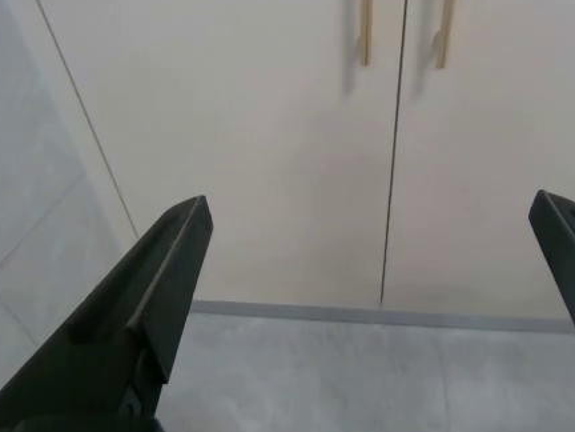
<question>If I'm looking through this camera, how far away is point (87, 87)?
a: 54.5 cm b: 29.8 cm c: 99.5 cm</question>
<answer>a: 54.5 cm</answer>
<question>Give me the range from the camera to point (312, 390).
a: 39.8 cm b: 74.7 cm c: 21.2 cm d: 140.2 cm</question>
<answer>b: 74.7 cm</answer>
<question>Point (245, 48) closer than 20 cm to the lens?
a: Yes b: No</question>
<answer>b: No</answer>
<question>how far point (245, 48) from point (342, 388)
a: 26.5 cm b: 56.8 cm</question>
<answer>b: 56.8 cm</answer>
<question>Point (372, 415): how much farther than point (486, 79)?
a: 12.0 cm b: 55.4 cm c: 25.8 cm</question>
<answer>c: 25.8 cm</answer>
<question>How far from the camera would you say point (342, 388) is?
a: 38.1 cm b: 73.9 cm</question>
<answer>b: 73.9 cm</answer>
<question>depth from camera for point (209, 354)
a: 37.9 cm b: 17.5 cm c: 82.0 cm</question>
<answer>c: 82.0 cm</answer>
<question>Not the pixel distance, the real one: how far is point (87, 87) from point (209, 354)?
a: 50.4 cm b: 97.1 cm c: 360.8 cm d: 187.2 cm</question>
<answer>a: 50.4 cm</answer>
